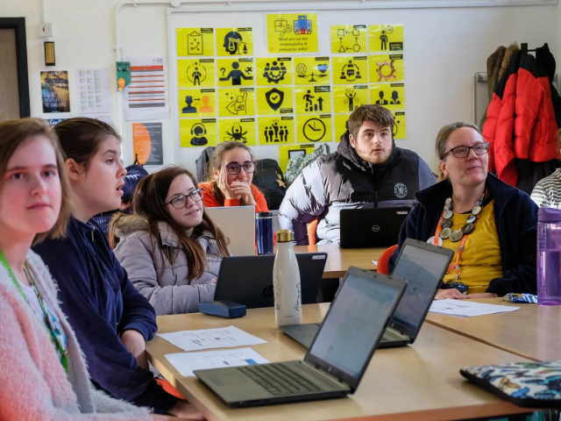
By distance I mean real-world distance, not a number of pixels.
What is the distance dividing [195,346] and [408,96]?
163 inches

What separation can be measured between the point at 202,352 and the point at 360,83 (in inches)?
160

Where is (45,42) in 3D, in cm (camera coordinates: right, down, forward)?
(-166, -118, 504)

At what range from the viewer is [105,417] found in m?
1.38

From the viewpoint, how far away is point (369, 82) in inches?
216

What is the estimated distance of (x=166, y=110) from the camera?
525 centimetres

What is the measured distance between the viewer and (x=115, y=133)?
206 centimetres

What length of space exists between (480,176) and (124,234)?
135 cm

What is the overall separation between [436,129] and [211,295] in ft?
11.7

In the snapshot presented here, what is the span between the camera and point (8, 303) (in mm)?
1263

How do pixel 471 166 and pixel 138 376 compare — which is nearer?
pixel 138 376

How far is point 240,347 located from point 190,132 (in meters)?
3.71

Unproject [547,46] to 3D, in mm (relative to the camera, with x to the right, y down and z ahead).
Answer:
(2031, -1250, 5438)

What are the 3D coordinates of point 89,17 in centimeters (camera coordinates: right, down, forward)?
(-136, -138, 510)

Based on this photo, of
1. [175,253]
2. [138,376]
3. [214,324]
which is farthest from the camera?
[175,253]

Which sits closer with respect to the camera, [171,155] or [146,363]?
[146,363]

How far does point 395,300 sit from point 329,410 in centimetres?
23

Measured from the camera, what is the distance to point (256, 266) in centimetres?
216

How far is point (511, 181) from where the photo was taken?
5.23 meters

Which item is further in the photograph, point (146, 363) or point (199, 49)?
point (199, 49)

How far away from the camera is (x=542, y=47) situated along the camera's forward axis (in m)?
5.43

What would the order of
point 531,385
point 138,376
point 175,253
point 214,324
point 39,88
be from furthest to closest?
point 39,88
point 175,253
point 214,324
point 138,376
point 531,385

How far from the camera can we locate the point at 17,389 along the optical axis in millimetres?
1219
